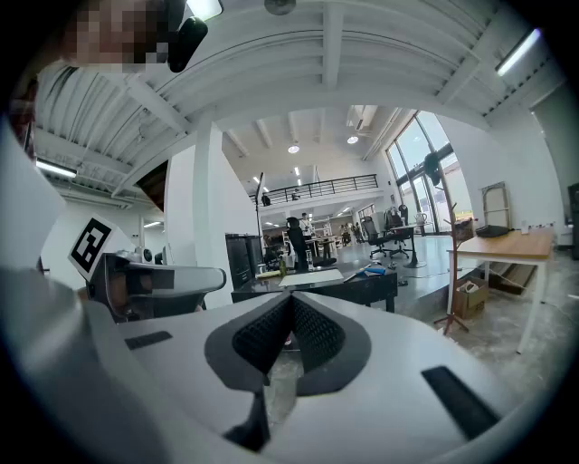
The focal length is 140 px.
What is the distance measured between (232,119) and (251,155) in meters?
6.42

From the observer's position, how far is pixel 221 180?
1.44 m

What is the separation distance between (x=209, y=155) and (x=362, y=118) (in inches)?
206.39

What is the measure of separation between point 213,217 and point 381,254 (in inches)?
161.27

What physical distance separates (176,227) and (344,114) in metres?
6.74

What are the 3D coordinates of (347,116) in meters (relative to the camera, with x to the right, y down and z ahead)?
(2.293, -4.476, 4.320)

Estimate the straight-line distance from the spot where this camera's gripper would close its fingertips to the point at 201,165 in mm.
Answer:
1634

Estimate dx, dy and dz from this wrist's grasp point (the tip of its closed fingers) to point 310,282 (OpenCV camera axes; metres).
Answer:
(0.138, 0.289, 0.732)

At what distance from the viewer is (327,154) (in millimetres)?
6391

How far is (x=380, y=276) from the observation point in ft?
2.20

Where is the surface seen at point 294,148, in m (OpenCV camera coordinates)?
(0.194, -3.714, 5.780)

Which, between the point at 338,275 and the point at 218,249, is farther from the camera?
the point at 218,249

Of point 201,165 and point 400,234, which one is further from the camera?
point 400,234

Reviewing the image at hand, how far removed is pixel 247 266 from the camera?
203.1 centimetres

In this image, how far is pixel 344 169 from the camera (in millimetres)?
6472

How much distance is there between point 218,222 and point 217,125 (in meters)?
1.25

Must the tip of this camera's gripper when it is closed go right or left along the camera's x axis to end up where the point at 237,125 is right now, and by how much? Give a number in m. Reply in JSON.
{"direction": "left", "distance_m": 0.666}

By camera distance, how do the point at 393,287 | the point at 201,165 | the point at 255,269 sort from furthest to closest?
the point at 255,269
the point at 201,165
the point at 393,287

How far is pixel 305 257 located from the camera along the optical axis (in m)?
1.93

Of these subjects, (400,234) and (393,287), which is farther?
(400,234)

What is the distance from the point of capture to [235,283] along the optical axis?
1.65 meters

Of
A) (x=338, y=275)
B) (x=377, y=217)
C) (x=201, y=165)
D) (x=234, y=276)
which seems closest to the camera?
(x=338, y=275)

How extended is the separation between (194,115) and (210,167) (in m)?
0.96

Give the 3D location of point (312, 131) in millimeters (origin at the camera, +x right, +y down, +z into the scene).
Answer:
(1059, -4605, 5680)

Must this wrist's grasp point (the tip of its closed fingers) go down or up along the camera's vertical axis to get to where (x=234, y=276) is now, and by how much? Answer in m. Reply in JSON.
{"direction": "down", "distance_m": 0.575}

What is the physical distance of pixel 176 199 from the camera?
1.67 metres

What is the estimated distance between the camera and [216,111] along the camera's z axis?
4.287ft
